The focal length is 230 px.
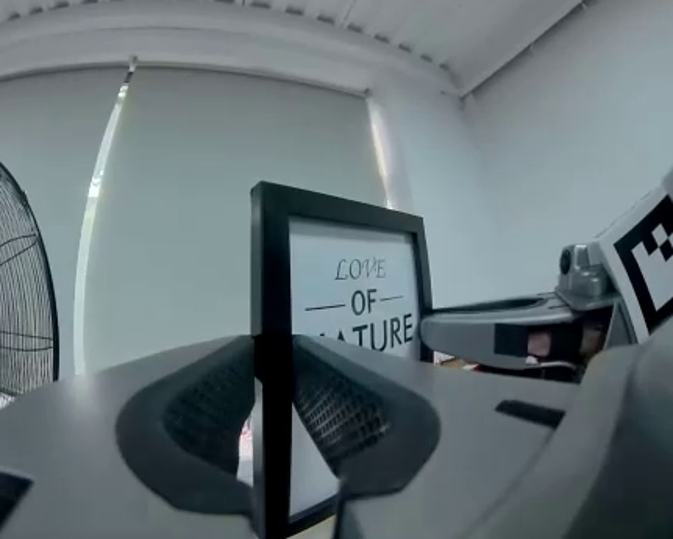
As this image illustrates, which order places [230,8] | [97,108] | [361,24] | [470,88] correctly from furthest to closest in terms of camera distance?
[470,88], [361,24], [230,8], [97,108]

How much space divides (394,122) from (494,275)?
162.5 cm

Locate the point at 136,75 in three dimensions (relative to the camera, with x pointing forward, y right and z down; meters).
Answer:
(0.964, -1.430, -1.423)

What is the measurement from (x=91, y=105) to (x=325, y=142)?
6.028 ft

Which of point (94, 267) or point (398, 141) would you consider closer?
point (94, 267)

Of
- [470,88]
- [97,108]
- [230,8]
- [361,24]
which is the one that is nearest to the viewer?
[97,108]

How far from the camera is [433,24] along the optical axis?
146.3cm

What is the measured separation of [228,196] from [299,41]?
4.675 ft

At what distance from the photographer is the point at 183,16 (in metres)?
0.84

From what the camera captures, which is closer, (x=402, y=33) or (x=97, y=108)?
(x=97, y=108)

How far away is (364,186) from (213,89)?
140.1cm

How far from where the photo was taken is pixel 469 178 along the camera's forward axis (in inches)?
82.54

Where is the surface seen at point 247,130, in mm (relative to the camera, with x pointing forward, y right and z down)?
(1375, -591, -968)

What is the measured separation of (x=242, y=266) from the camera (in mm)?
1324

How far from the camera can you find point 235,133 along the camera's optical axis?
1.33 metres

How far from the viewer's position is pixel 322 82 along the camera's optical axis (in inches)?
66.30

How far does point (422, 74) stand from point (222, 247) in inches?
96.19

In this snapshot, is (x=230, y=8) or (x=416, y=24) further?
(x=416, y=24)

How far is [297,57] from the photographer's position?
4.556 ft

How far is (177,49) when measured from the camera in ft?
3.29

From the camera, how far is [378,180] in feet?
6.12

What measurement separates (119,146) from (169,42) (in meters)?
0.92

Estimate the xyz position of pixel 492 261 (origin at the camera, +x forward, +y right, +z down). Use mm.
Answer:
(2138, 1458, -26)
